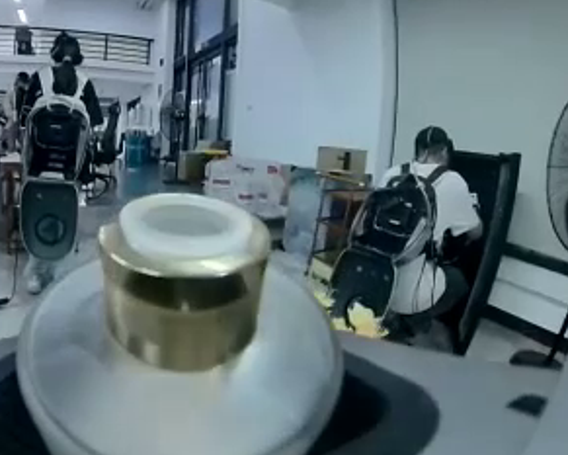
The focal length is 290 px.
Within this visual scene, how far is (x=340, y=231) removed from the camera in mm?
2366

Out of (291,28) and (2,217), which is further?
(291,28)

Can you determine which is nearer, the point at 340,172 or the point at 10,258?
the point at 10,258

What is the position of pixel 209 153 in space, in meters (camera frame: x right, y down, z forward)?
(-1.019, -1.065, 4.077)

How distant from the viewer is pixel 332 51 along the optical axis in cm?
277.1

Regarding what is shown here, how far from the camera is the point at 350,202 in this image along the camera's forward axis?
7.125 ft

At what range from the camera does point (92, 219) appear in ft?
7.204

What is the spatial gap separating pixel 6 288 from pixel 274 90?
3426 mm

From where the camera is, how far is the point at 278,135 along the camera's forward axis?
3.545 m

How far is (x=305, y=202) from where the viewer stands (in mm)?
2533

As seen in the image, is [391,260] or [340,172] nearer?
[391,260]

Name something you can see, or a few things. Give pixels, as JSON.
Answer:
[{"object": "small container", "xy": [178, 414]}]

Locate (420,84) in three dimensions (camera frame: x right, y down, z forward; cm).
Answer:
(124.5, -115.4, 248.3)

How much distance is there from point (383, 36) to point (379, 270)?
208.1 cm

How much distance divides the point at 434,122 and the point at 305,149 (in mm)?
1307

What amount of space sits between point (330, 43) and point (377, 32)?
53.6 cm

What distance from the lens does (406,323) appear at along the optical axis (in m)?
1.794

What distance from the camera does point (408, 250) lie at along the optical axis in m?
1.457
